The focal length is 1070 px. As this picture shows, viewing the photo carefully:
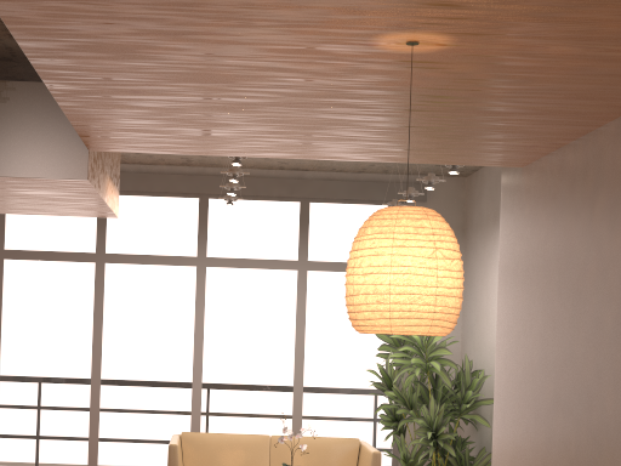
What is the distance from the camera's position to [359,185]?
35.8 ft

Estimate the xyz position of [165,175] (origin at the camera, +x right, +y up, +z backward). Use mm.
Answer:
(-1456, 576, -10745)

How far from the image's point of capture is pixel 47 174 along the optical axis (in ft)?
20.7

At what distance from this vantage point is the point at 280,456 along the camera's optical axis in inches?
371

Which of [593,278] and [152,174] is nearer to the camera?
[593,278]

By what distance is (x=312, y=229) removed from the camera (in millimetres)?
10883

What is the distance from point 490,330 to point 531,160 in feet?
12.3

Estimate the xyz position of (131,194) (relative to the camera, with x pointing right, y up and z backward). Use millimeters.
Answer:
(-1801, 385, -10734)

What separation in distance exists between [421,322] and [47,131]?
3446mm

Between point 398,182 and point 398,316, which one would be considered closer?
point 398,316

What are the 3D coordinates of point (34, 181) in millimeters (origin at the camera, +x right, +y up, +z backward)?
(-1677, 316, -6442)

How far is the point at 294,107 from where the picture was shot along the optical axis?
5.01 m

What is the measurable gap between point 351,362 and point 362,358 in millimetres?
116

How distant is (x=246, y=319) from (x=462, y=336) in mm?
2171

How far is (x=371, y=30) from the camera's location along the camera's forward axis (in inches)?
148

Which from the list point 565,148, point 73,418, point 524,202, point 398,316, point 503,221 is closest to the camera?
point 398,316

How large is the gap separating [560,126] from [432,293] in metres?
2.01

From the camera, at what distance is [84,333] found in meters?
10.6

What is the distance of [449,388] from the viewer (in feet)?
29.9

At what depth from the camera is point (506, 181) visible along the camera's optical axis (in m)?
6.92

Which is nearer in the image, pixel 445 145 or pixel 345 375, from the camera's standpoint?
pixel 445 145

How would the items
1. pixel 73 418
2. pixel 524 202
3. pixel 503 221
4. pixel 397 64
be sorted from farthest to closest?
1. pixel 73 418
2. pixel 503 221
3. pixel 524 202
4. pixel 397 64

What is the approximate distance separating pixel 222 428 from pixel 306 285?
167 cm
